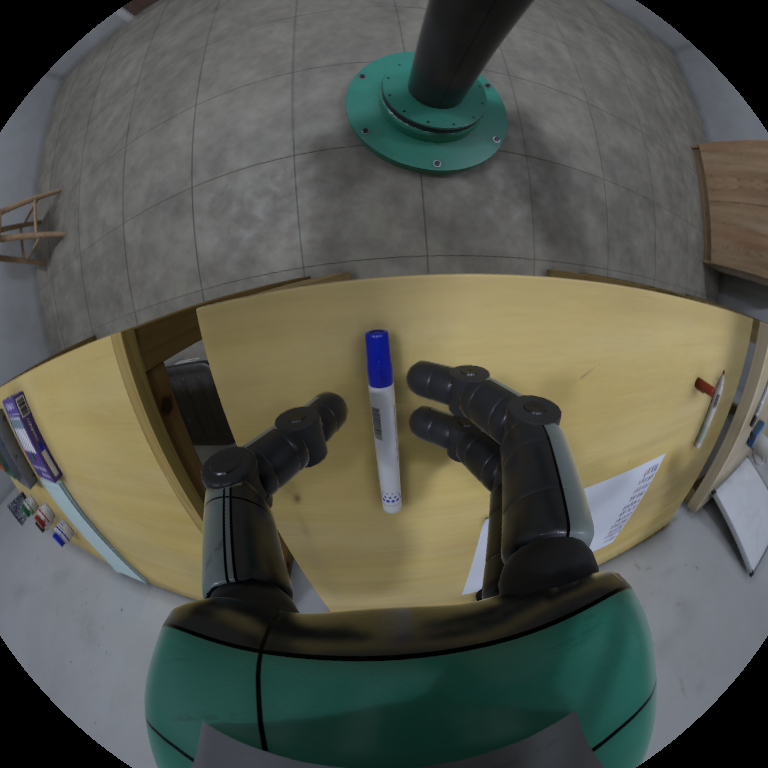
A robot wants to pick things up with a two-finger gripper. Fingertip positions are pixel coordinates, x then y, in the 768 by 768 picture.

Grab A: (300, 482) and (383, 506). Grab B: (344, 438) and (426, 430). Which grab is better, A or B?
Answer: B

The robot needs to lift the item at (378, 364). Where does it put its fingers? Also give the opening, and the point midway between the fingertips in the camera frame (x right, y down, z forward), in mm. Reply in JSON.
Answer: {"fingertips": [[358, 435], [412, 430]], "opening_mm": 36, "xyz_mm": [1, 33, 182]}

